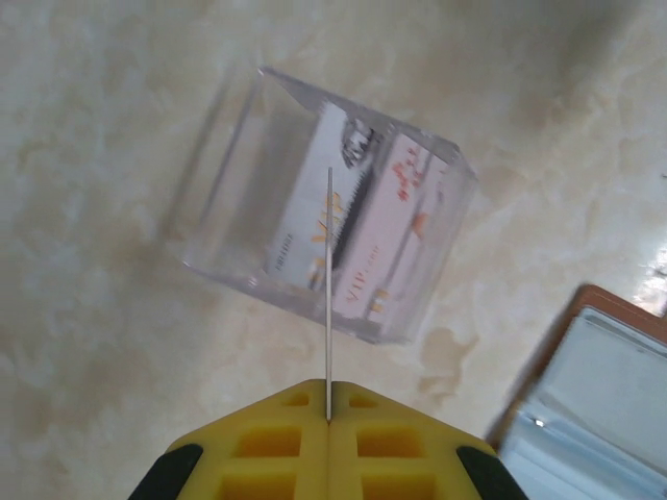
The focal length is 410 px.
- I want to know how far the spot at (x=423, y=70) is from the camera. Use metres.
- around 0.240 m
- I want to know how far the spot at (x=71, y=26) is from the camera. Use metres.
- around 0.280 m
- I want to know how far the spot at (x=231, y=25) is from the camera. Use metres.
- around 0.260 m
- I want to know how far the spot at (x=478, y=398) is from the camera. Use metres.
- around 0.230 m
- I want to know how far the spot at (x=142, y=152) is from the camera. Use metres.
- around 0.269 m
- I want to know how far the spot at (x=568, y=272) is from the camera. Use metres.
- around 0.224 m
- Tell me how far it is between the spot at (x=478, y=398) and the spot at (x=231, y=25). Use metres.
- around 0.273 m
